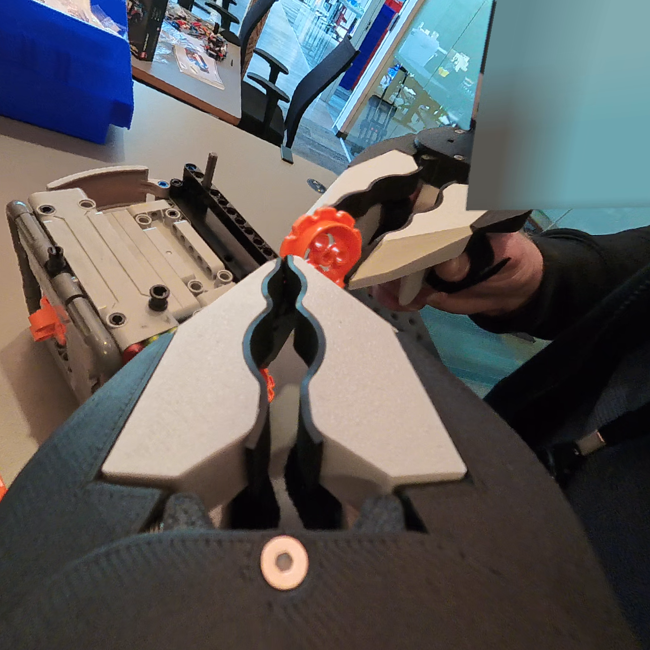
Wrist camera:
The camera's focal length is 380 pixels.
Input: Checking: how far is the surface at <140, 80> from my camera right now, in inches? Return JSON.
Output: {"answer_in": 50}
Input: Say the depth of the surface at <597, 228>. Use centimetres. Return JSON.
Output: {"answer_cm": 260}
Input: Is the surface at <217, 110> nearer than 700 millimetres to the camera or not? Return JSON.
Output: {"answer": false}
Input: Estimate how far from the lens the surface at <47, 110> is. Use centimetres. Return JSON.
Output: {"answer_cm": 29}
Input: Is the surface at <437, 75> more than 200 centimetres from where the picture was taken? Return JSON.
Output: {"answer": true}
